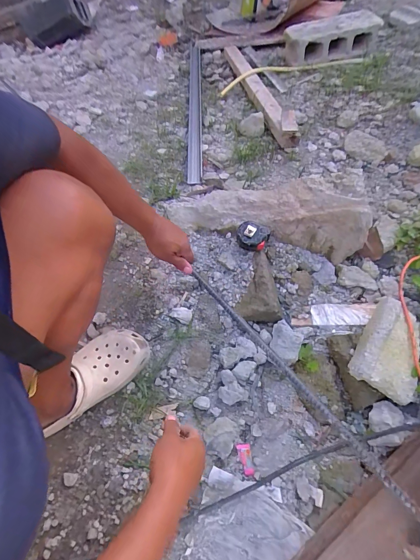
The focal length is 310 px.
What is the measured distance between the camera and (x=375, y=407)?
0.601 m

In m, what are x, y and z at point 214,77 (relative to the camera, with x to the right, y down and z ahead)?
(0.024, -0.977, 1.499)

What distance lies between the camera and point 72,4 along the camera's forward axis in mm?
1812

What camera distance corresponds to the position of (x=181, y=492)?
1.266 ft

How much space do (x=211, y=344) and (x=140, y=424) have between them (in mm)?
220

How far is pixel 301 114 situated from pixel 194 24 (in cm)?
116.8

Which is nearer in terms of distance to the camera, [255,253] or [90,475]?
[90,475]

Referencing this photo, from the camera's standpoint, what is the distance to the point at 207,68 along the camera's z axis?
157.0 cm

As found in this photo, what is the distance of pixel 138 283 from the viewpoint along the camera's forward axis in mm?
785

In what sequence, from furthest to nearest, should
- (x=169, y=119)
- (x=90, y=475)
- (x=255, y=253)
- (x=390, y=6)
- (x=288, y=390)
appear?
(x=390, y=6) → (x=169, y=119) → (x=255, y=253) → (x=288, y=390) → (x=90, y=475)

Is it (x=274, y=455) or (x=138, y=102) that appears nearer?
(x=274, y=455)

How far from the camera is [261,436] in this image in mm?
616

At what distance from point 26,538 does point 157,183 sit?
924mm

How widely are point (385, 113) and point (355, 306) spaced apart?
80.0cm

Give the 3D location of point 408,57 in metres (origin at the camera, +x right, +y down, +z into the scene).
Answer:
(0.809, -0.906, 1.264)

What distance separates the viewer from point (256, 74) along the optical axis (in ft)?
4.299

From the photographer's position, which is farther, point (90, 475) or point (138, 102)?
point (138, 102)

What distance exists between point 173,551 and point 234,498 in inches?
4.95

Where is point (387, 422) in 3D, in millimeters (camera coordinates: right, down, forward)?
(331, 266, 579)

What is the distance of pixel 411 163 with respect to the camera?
0.954 m

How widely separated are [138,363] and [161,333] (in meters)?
0.099

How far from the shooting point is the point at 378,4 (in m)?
1.658

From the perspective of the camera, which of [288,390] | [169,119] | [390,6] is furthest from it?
[390,6]
